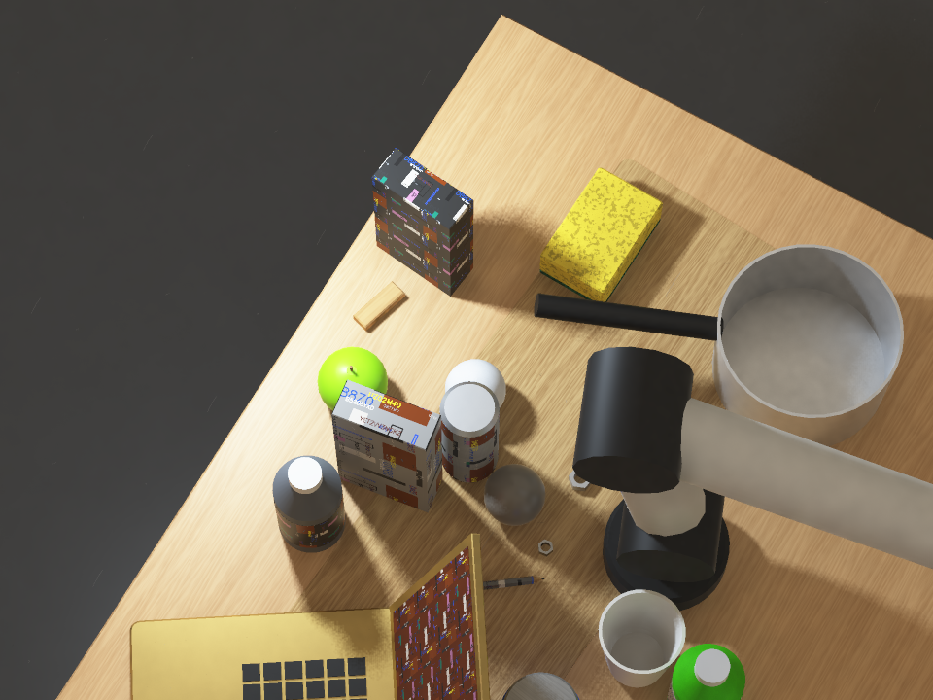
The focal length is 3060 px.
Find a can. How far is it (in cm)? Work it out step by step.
Position in the image: (469, 431)
Edge pixels: (441, 432), (498, 432)
Span in the image = 498 − 441 = 57 px
Physical span ≈ 5.0 cm
Depth = focal length × physical span ÷ span in the image = 3060 × 5.0 ÷ 57 = 268.4 cm
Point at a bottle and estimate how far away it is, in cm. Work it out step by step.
Position in the image: (309, 504)
Edge pixels: (276, 509), (342, 498)
Span in the image = √((342 − 276)² + (509 − 498)²) = 67 px
Physical span ≈ 6.0 cm
Depth = focal length × physical span ÷ span in the image = 3060 × 6.0 ÷ 67 = 274.0 cm
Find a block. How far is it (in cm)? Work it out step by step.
Position in the image: (378, 305)
Edge pixels: (359, 323), (399, 288)
Span in the image = √((399 − 359)² + (323 − 288)²) = 53 px
Physical span ≈ 5.1 cm
Depth = focal length × physical span ÷ span in the image = 3060 × 5.1 ÷ 53 = 294.5 cm
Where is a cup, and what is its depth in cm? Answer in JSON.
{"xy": [640, 636], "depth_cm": 277.4}
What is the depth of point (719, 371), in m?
2.813
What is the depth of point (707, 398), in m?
2.860
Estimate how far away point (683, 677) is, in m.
2.652
